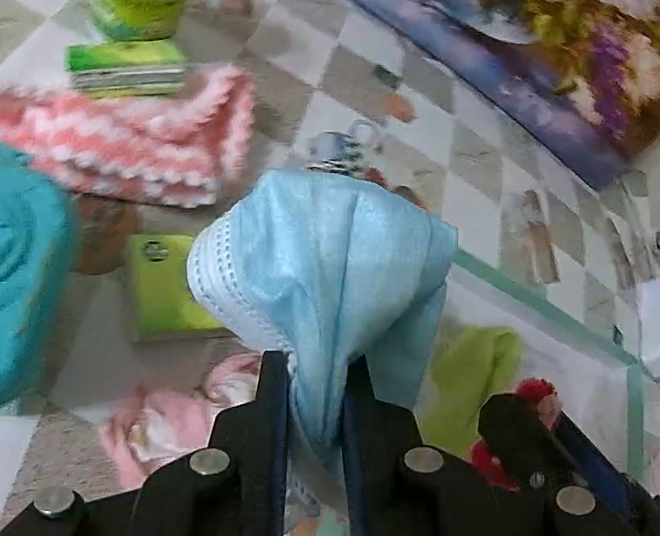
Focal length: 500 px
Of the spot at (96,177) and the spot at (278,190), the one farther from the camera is the spot at (96,177).
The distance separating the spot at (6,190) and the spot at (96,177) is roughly 9.6 cm.
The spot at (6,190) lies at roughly 13.0 cm from the camera.
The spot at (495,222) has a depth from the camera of 39.7 cm.
